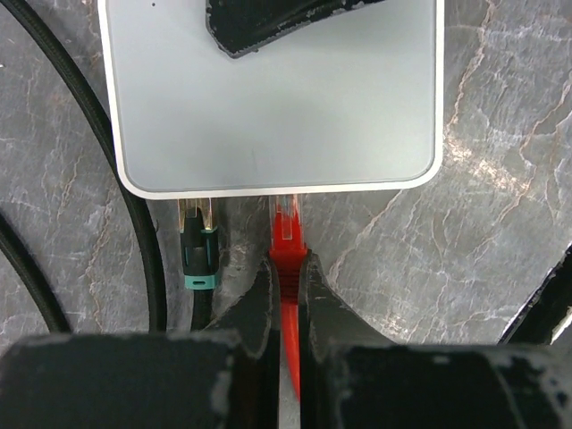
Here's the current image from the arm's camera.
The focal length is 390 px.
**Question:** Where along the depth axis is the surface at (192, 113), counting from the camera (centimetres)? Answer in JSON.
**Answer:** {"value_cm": 12.0}

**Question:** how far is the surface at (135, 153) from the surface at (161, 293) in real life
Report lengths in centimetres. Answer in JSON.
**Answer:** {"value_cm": 6.0}

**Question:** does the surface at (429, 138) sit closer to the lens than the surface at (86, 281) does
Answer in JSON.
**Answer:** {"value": true}

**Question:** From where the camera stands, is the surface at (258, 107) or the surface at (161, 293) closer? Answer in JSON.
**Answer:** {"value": "surface at (258, 107)"}

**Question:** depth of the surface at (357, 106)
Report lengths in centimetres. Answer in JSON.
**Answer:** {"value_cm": 11.9}

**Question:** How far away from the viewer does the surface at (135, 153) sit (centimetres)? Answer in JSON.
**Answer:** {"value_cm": 12.4}

